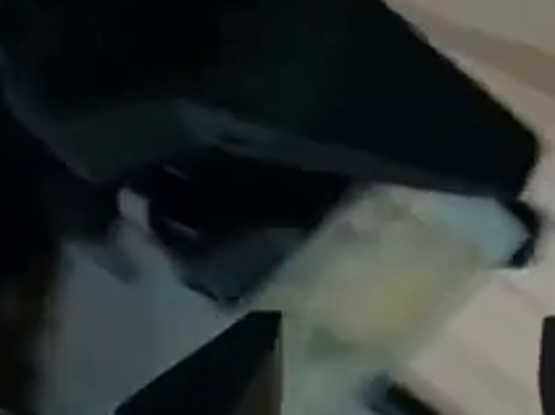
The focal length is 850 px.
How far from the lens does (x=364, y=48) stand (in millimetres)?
134

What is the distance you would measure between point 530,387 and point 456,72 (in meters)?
0.380

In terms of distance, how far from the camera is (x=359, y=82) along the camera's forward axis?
0.132m

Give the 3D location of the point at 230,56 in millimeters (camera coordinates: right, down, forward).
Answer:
(-7, -24, 135)

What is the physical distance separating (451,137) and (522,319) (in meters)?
0.353

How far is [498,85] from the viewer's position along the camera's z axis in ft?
1.344

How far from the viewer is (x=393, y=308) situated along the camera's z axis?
0.460 feet

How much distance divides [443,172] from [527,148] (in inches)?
0.54

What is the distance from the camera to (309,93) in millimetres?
132

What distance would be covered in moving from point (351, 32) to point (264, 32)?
0.014 meters

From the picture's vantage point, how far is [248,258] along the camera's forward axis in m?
0.183

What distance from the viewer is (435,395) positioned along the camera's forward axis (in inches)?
21.38

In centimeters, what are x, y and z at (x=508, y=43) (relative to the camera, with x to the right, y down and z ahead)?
(11.0, -7.8, 39.6)

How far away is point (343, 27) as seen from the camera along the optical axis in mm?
135

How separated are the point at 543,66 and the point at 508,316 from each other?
148 mm

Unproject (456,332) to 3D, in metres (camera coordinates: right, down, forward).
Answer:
(0.108, 0.075, 0.503)

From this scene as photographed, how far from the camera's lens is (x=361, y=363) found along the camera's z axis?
0.459 feet
